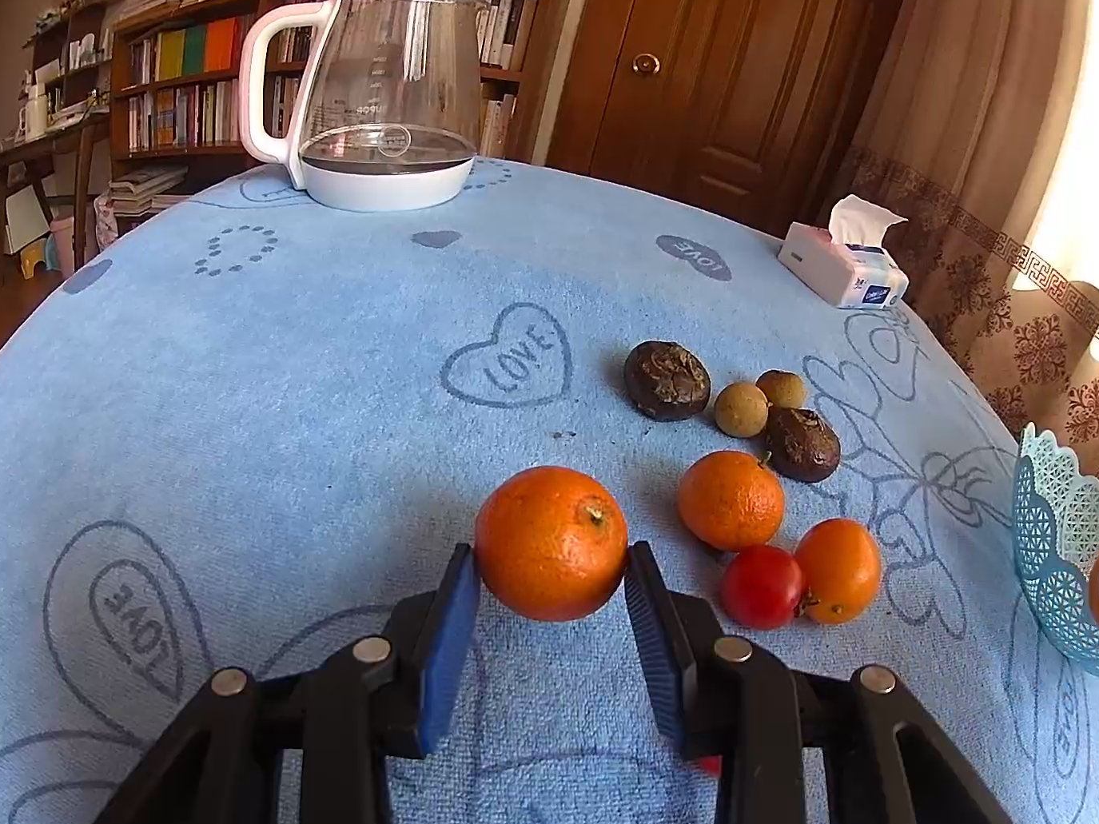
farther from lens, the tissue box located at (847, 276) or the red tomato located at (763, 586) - The tissue box.
